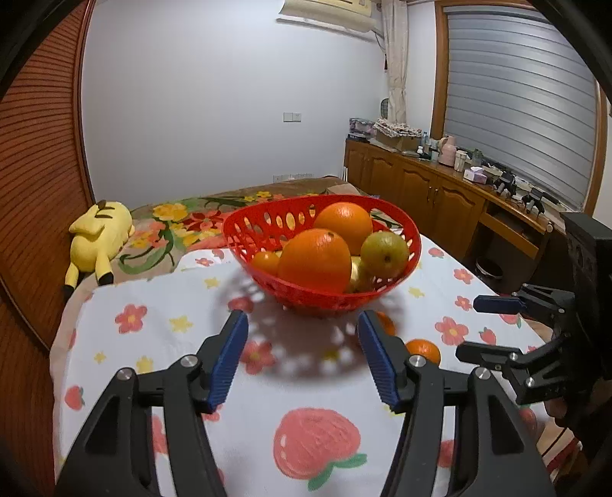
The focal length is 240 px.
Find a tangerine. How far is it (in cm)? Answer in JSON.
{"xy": [315, 259], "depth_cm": 21.2}
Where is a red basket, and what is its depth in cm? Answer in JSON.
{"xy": [256, 228], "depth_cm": 33.9}
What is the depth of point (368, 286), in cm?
26.4
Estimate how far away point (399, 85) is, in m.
1.602
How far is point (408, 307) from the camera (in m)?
0.301
